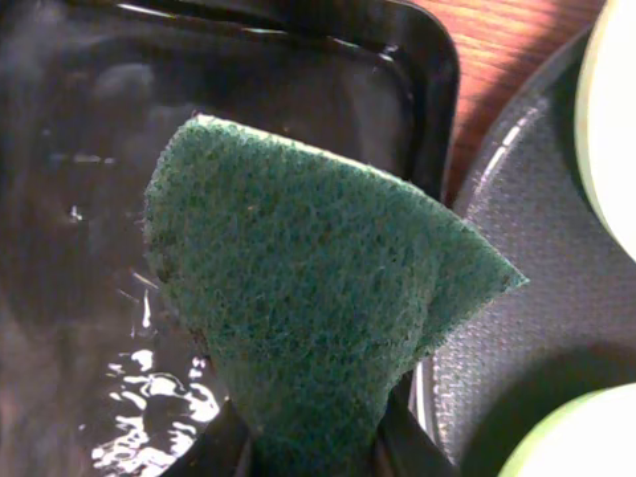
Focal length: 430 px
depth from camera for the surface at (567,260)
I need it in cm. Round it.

21

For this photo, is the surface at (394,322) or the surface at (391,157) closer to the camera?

surface at (394,322)

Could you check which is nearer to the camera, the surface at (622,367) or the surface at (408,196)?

surface at (408,196)

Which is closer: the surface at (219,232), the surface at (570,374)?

surface at (219,232)

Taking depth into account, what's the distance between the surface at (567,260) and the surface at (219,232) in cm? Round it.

20

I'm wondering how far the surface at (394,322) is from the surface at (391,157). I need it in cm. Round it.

13

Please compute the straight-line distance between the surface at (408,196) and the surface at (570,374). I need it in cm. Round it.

20

